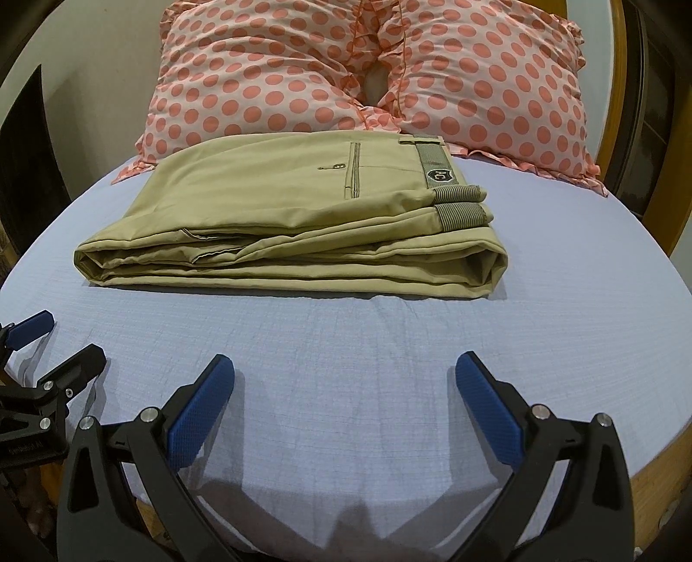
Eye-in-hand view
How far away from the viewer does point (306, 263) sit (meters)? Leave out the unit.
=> 0.147
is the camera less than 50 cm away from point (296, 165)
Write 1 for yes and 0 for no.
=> 1
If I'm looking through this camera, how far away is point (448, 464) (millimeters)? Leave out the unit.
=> 84
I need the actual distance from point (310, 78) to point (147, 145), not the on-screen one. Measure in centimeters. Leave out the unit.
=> 32.8
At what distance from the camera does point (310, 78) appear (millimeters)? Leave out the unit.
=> 341
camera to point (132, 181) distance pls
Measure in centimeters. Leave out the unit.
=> 33.3
